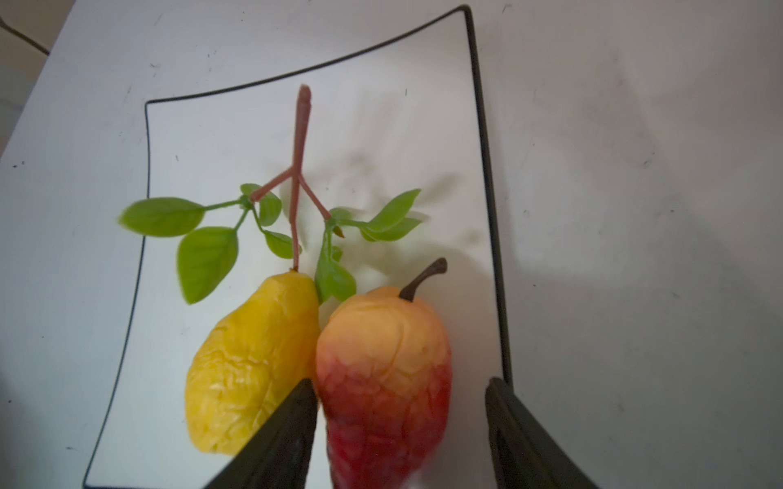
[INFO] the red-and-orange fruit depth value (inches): 3
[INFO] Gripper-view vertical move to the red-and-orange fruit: up
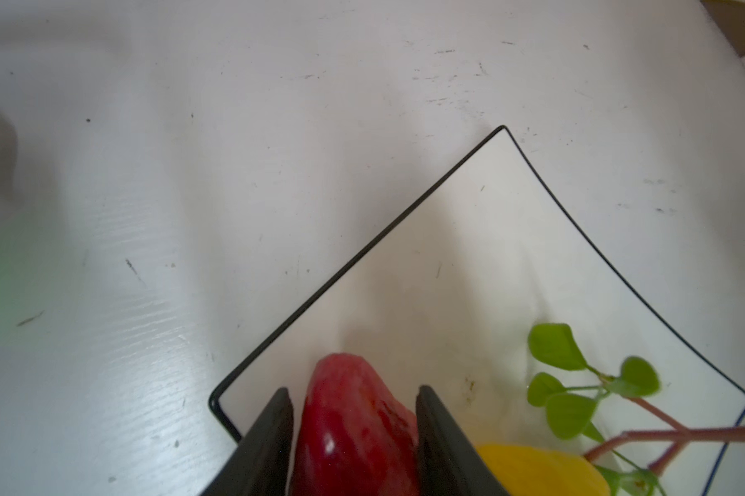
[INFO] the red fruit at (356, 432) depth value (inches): 3
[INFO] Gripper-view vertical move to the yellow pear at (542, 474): down
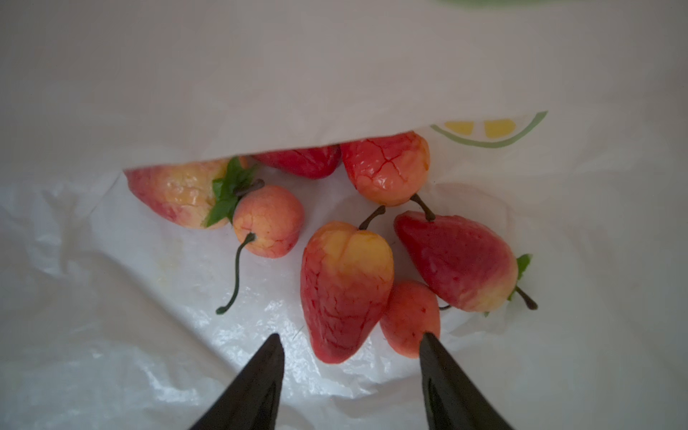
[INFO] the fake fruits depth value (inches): 5
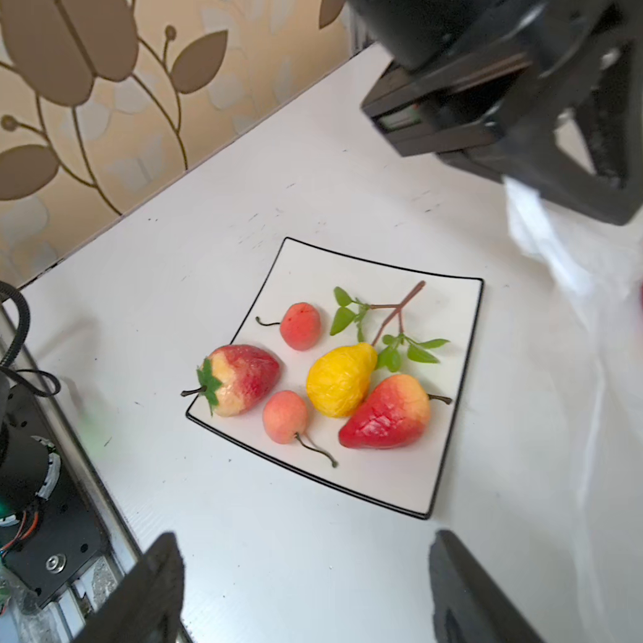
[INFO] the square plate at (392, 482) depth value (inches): 13
